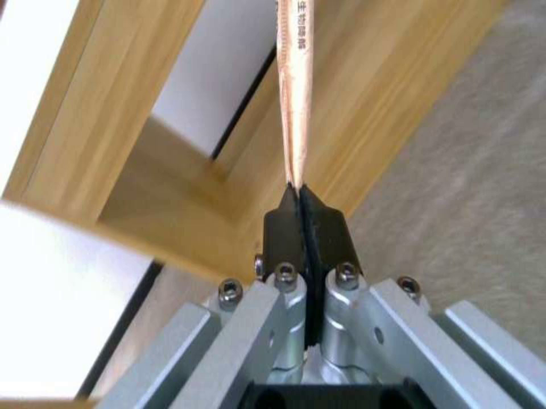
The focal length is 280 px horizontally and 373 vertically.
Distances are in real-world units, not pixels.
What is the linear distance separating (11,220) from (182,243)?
2.226 feet

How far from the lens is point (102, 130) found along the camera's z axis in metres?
0.296

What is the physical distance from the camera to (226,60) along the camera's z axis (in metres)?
0.796

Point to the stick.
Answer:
[294,85]

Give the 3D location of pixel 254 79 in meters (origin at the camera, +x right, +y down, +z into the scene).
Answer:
(-0.065, -0.293, 0.852)

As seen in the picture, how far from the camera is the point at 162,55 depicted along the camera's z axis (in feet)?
0.928

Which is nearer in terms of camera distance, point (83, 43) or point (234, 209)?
point (83, 43)

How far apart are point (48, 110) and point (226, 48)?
58.6 centimetres

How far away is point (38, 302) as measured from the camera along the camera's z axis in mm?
923

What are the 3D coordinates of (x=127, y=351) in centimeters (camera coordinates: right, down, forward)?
(-58.6, 43.3, 108.8)

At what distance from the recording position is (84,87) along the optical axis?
26.9cm

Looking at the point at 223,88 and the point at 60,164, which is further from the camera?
the point at 223,88

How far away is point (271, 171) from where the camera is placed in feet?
2.124

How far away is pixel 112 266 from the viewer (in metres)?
0.974

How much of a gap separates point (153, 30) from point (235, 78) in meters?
0.582

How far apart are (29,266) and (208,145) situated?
2.036 feet

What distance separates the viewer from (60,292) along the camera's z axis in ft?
3.077

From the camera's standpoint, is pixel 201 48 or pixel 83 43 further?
pixel 201 48
